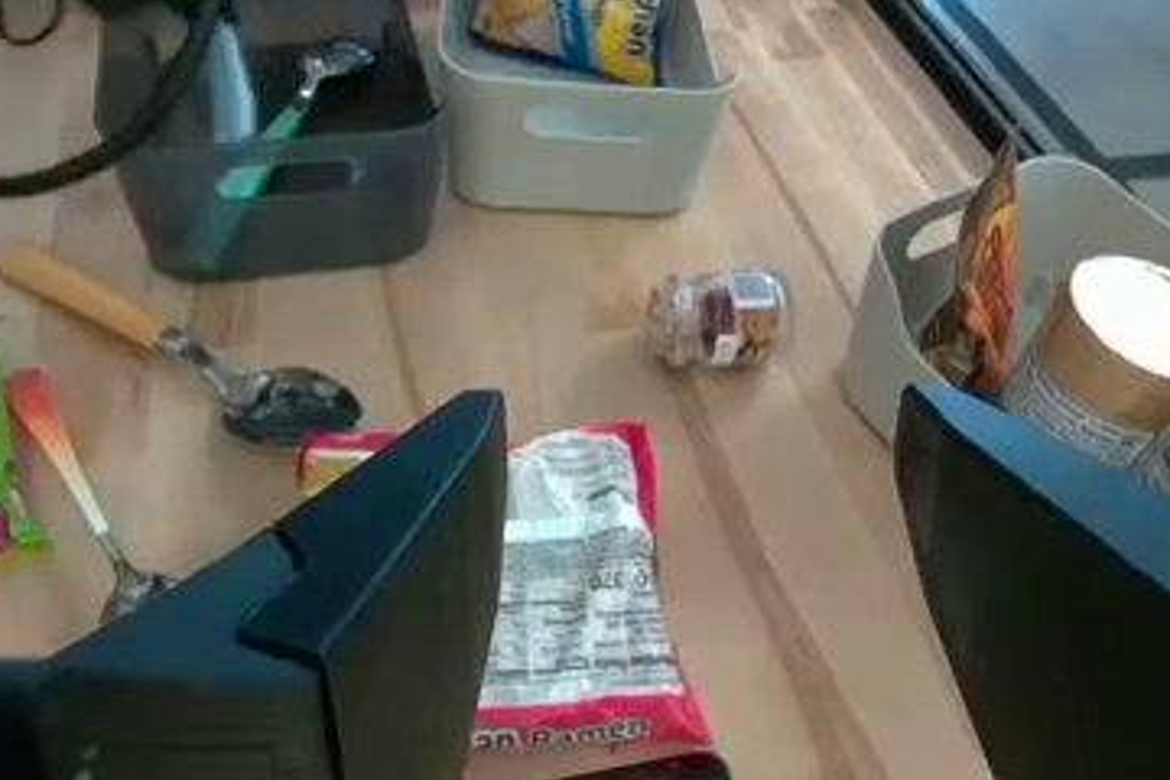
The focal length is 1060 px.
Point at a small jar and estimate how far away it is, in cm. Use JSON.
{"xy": [719, 316], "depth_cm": 44.3}
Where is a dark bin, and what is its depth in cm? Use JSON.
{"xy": [355, 212], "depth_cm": 46.3}
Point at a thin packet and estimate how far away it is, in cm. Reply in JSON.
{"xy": [989, 274], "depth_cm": 42.3}
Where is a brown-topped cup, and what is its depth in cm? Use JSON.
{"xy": [1148, 349], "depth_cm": 34.7}
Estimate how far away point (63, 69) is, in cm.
55.2
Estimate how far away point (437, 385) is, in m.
0.440
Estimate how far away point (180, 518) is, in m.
0.381
